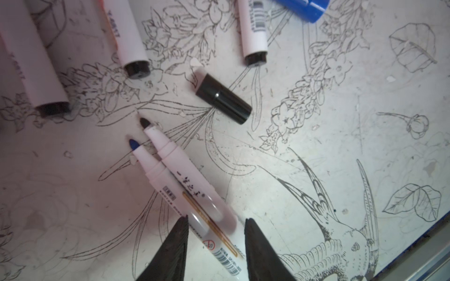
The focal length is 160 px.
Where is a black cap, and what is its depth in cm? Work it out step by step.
Position in the image: (213, 92)
Edge pixels: (200, 83), (248, 116)
Apparent size = √((248 - 200)² + (116 - 83)²) = 58 px
Real size ≈ 3.3 cm
Distance from the camera = focal length × real size / apparent size = 160 × 3.3 / 58 = 9.1 cm
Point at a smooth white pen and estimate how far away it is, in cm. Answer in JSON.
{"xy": [164, 183], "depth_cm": 9.5}
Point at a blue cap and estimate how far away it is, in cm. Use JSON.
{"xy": [310, 10], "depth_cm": 9.5}
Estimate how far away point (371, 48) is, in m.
0.12
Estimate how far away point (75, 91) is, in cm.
9.0
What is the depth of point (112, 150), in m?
0.10
